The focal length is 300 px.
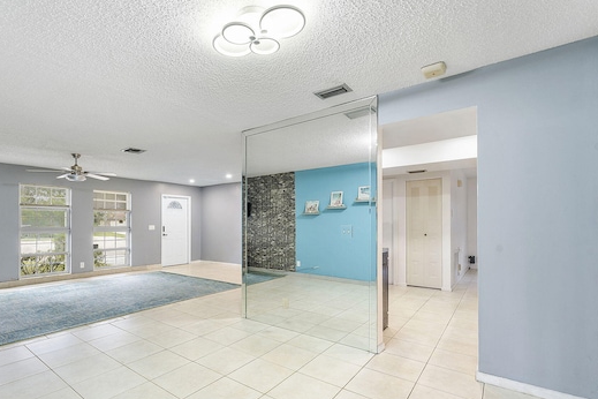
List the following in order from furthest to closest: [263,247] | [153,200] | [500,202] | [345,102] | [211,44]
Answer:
[153,200]
[263,247]
[345,102]
[500,202]
[211,44]

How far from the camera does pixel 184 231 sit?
9021 mm

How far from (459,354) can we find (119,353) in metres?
3.32

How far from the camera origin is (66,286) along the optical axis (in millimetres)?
5537

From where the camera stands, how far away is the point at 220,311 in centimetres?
414

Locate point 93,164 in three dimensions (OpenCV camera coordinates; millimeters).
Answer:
(-4263, -722, 5831)

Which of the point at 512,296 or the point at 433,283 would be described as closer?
the point at 512,296

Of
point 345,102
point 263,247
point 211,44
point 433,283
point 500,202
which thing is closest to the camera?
point 211,44

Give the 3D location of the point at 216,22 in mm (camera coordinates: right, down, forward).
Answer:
(-517, -1073, 1834)

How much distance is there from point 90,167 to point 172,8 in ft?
19.5

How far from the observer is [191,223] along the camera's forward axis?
9.20 metres

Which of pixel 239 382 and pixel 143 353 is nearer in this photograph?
pixel 239 382

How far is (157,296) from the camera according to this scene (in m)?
4.89

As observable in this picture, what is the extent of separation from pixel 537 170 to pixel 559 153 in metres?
0.16

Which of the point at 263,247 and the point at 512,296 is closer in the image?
the point at 512,296

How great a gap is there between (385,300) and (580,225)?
2.09 m

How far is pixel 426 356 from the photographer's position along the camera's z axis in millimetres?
2880

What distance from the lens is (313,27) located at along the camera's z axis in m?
1.95

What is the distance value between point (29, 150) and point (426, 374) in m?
6.34

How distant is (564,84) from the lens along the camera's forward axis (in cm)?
234

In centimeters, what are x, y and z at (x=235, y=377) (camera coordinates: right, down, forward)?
(-54, 149, 236)

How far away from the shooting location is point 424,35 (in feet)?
6.91

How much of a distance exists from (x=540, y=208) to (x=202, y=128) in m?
3.57
